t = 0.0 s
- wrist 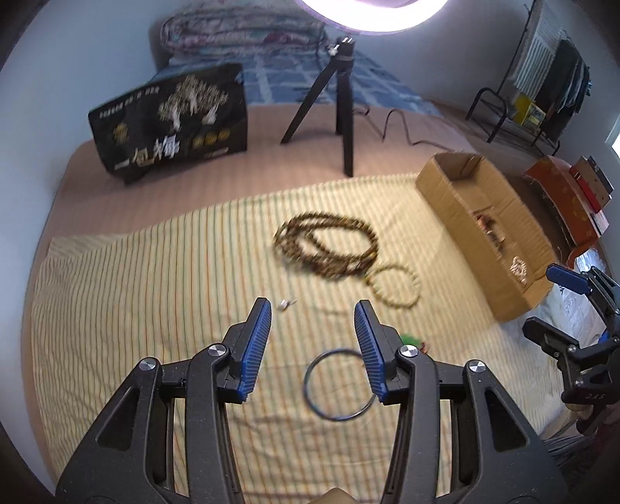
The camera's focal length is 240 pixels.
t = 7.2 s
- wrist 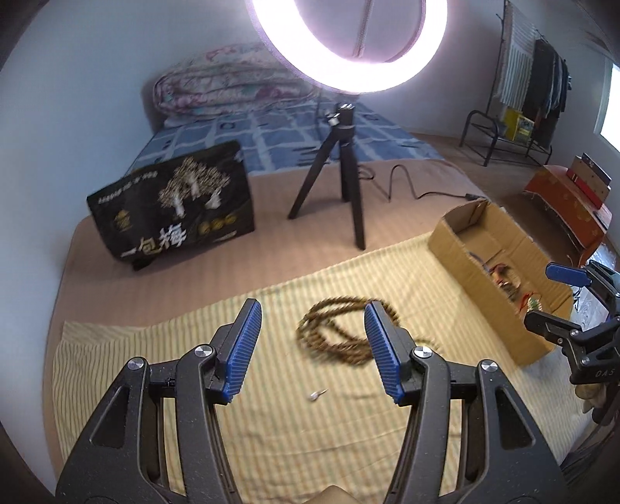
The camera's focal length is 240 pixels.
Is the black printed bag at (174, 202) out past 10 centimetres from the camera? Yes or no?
Yes

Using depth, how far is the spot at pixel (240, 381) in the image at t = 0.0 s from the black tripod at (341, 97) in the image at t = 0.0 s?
33.1 centimetres or so.

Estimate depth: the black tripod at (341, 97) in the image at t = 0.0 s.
That's 28.0 centimetres.

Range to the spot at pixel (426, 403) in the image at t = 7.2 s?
It's roughly 5.0 centimetres from the lens.

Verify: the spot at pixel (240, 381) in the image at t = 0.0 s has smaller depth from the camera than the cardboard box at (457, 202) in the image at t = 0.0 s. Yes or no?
Yes

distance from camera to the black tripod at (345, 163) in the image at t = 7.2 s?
30.0 centimetres or so.

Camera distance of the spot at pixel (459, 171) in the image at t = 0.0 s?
Somewhere near 36.4 centimetres.

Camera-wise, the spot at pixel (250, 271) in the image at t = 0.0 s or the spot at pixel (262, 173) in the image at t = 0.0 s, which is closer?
The spot at pixel (250, 271) in the image at t = 0.0 s is closer.

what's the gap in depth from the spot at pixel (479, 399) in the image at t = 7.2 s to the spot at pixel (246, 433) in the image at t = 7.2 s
About 12.4 centimetres further away.

